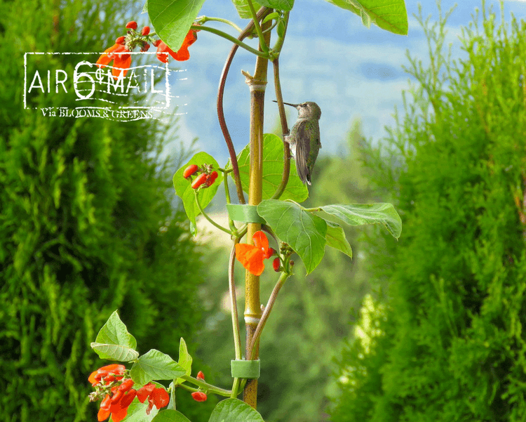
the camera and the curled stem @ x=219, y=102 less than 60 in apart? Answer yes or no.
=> Yes
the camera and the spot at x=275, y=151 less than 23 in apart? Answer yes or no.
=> No
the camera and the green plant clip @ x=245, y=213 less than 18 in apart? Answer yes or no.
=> No
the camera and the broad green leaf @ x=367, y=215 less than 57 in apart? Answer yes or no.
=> Yes
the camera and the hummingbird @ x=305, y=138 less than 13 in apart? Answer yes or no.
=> No
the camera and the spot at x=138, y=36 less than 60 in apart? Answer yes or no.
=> Yes
